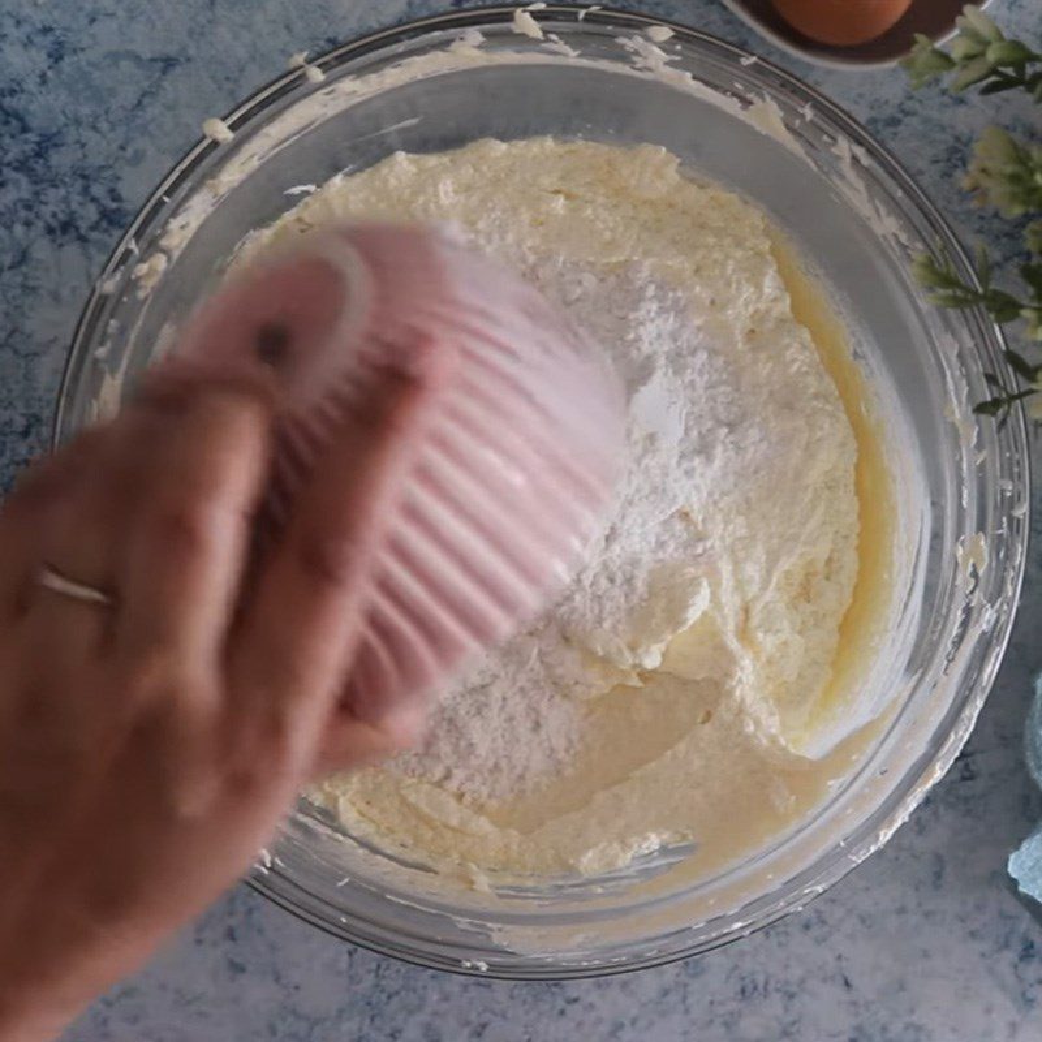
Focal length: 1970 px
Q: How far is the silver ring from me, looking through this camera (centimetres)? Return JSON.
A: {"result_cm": 44.5}
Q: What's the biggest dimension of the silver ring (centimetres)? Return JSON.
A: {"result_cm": 1.8}
